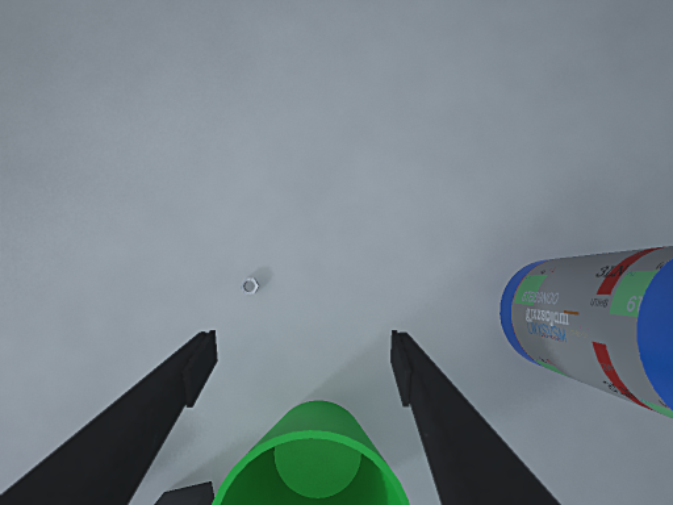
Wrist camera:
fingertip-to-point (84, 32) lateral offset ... 6 inches left
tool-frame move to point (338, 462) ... 1 inch right, 4 inches down, 2 inches forward
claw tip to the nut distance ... 4 inches
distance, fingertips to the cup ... 5 inches
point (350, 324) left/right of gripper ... right
